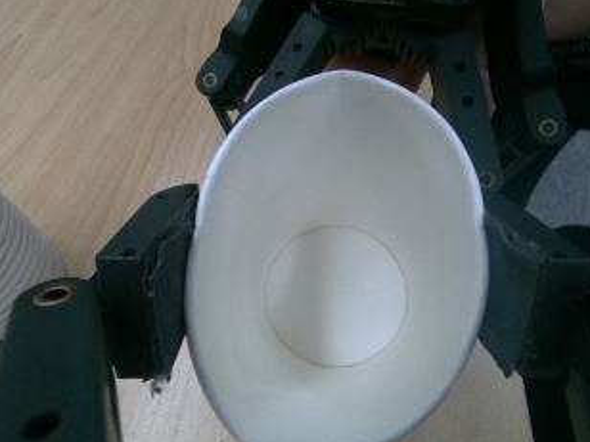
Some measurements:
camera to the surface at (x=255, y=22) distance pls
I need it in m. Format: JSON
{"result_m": 0.133}
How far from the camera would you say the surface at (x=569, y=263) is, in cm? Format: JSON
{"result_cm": 7.0}
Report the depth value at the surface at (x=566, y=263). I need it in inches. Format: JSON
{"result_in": 2.8}
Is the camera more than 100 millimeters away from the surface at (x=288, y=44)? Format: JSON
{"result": true}
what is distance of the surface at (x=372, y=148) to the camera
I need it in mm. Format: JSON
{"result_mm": 103}
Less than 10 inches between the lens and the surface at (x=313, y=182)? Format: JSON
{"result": true}
